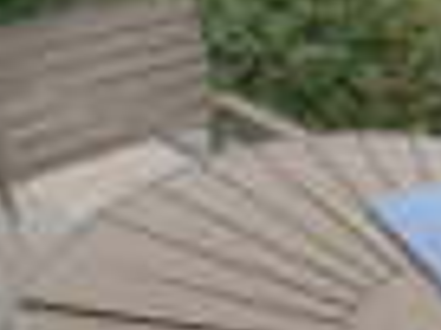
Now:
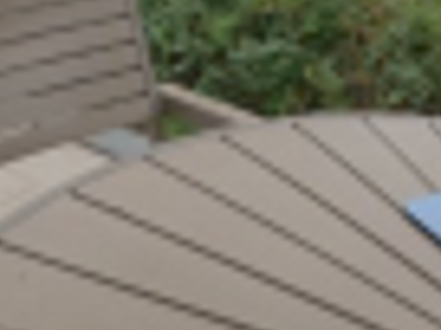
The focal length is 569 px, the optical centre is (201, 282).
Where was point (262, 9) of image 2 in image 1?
[316, 15]
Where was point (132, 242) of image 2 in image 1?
[192, 222]
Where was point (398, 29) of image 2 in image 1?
[437, 38]
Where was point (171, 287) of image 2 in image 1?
[213, 248]
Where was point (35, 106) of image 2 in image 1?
[118, 114]
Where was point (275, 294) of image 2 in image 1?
[273, 254]
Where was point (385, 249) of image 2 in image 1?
[348, 230]
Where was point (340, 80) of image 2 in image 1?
[385, 84]
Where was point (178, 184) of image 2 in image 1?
[222, 185]
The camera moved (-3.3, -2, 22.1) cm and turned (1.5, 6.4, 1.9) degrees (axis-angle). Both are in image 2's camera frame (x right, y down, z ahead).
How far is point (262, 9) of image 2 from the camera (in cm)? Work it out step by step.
Same point in image 1: (316, 15)
Lens distortion: too large to triangulate
Depth by eye: about 204.6 cm
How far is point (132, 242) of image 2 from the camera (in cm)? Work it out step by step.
Same point in image 1: (192, 222)
Lens distortion: small
Corrected for the turn = (192, 222) rotated by (-1.5, -6.4, -1.9) degrees = (126, 238)
Disparity in x = 126 - 132 = -6 px, too small to triangulate
Depth by eye: about 34.4 cm
